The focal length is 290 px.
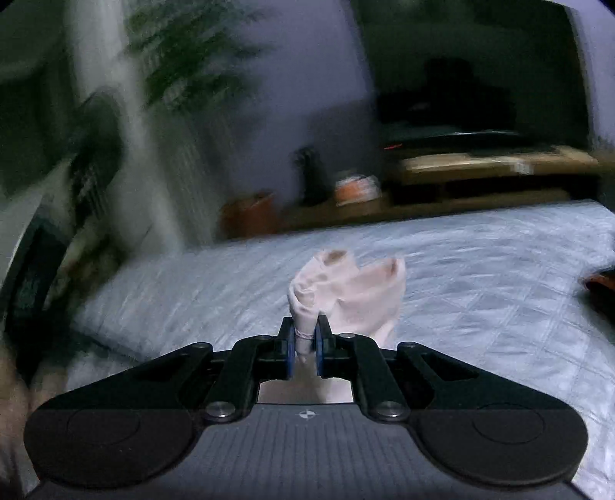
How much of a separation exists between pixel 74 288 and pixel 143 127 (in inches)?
31.81

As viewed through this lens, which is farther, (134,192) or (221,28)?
(134,192)

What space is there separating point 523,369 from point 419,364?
226mm

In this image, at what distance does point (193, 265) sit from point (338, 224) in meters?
0.572

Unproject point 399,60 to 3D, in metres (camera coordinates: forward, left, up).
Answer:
(0.808, -0.327, 0.702)

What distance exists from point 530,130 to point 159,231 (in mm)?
1657

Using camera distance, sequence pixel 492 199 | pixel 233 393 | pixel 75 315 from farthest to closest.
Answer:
pixel 492 199, pixel 75 315, pixel 233 393

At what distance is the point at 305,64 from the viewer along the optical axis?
1.110m

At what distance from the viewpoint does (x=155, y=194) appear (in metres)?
1.133

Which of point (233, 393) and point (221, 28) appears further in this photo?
point (221, 28)

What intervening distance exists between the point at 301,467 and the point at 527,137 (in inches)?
50.29

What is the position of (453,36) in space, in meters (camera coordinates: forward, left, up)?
(0.701, -0.523, 0.800)

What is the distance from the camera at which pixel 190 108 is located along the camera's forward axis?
0.990 m

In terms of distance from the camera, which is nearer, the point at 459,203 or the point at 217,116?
the point at 459,203

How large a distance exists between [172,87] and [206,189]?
497 millimetres

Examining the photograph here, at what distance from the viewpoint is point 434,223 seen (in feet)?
1.618

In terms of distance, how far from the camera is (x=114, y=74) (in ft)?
2.733

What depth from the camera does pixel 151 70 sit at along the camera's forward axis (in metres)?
0.835

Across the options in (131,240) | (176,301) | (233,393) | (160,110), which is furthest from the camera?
(131,240)

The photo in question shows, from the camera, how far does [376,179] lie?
1308mm

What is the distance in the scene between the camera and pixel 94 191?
37.04 inches

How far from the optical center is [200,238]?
48.74 inches

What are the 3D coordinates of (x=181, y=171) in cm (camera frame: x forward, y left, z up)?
(111.4, 54.5, 37.5)
